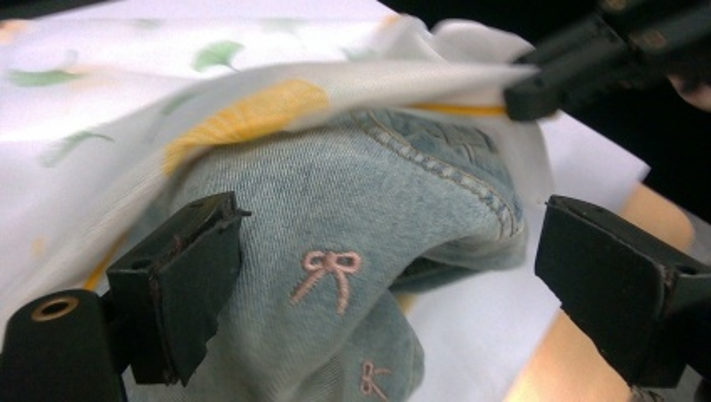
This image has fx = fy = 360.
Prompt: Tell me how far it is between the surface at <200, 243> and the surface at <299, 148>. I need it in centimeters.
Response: 3.9 cm

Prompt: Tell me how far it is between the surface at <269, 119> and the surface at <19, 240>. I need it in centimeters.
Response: 20.9 cm

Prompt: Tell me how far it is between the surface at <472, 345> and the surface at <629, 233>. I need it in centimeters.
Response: 17.2 cm

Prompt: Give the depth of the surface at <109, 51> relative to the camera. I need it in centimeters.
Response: 32.1 cm

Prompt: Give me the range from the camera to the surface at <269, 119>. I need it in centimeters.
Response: 9.9 cm

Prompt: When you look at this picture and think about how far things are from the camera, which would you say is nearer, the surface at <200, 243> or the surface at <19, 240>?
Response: The surface at <200, 243>

